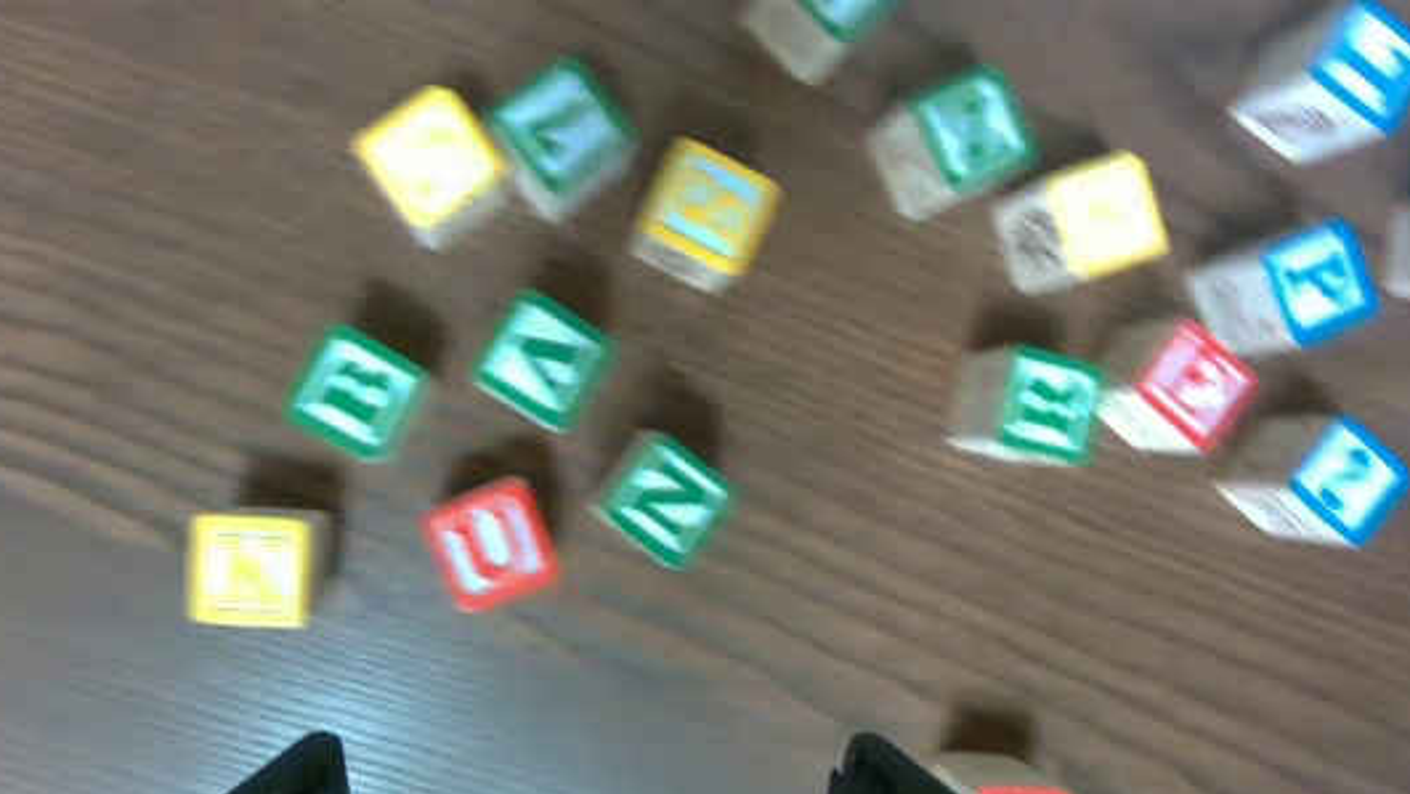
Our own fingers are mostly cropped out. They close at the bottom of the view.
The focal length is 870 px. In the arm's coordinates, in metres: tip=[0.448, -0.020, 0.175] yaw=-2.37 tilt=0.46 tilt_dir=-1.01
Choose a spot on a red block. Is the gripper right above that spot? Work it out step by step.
Red block: pixel (487, 535)
Going straight down, the gripper lands at: (526, 591)
Error right in the picture ≈ -0.012 m
Error up in the picture ≈ 0.015 m
Picture right, in the arm's axes = (cos(yaw), sin(yaw)) = (cos(-2.37), sin(-2.37)) = (-0.717, -0.697)
Picture up, in the arm's axes = (-sin(yaw), cos(yaw)) = (0.697, -0.717)
Move = error right · picture right + error up · picture up = -0.012 · (-0.717, -0.697) + 0.015 · (0.697, -0.717) = (0.019, -0.002) m
Target = tip + move = (0.448, -0.020) + (0.019, -0.002) = (0.467, -0.022) m
Length of the move = √(0.019² + (-0.002)²) = 0.019 m
Lined up (within 0.02 m)? 0.019 < 0.02, so yes
